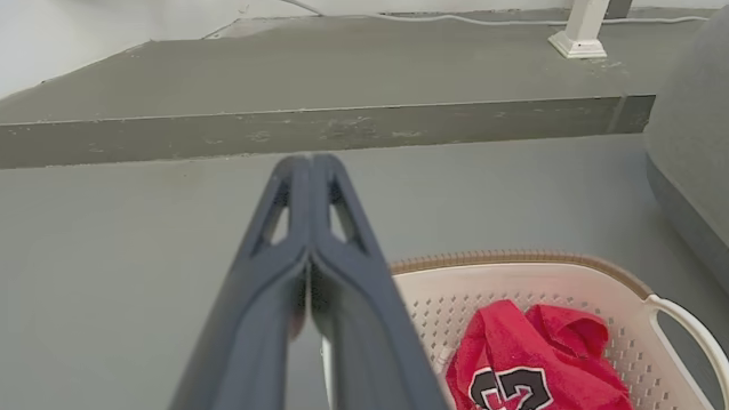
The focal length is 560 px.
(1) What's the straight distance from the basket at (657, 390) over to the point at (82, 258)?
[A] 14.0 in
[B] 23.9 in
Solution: B
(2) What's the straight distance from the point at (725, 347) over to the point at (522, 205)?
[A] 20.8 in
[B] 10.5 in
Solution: B
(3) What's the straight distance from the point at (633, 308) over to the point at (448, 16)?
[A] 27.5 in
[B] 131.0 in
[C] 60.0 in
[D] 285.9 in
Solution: A
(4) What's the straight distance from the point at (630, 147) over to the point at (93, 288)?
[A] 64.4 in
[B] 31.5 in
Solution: B
